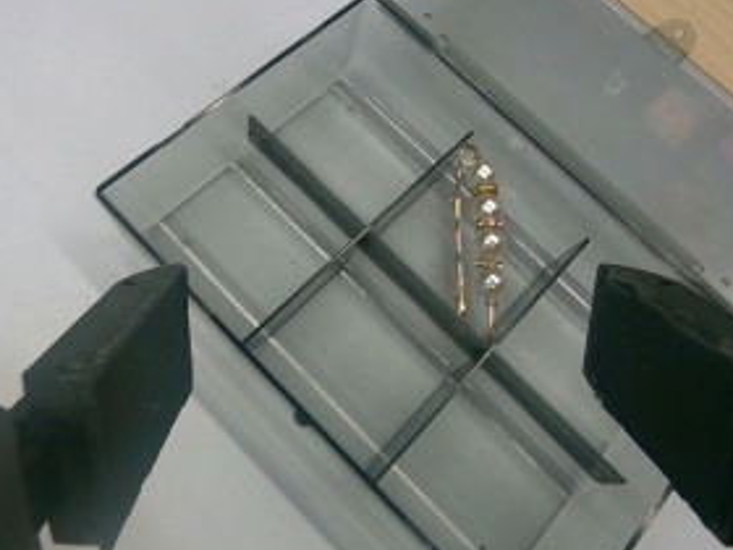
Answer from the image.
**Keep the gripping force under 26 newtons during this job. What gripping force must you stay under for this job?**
I must stay under 26 newtons.

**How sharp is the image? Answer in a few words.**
Slightly soft and grainy.

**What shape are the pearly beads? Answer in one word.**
Round

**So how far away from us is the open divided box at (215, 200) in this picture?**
roughly 0.216 metres

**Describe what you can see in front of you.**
A see-through grey plastic case with its lid open lies on a pale surface, with thin dividers splitting it into six compartments. One compartment holds a gold-coloured pin with pearly beads, and the others look empty. Two dark gripper fingers reach in from the left and right edges.

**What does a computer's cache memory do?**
It keeps frequently used data close to the processor so that it can be reached faster.

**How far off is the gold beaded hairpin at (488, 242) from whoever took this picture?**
roughly 0.228 metres

